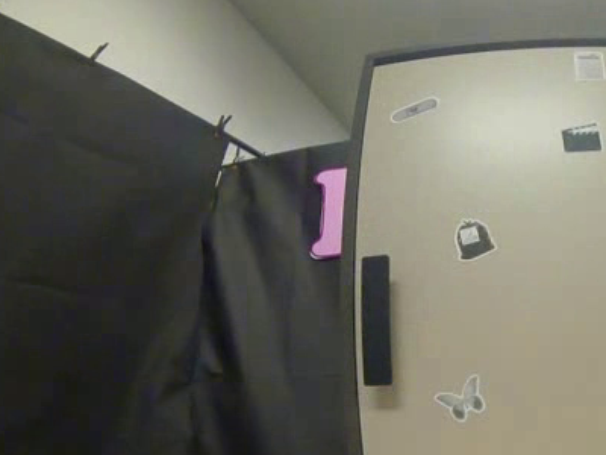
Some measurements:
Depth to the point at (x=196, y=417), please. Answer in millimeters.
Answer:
approx. 1294mm
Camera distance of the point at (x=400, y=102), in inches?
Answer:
approx. 23.0in
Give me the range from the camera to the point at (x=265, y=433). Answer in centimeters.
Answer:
approx. 121.3cm
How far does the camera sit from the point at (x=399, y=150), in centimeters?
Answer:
approx. 55.5cm
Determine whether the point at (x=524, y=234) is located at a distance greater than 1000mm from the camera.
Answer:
no
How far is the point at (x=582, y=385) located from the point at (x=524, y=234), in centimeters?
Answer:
approx. 17.9cm
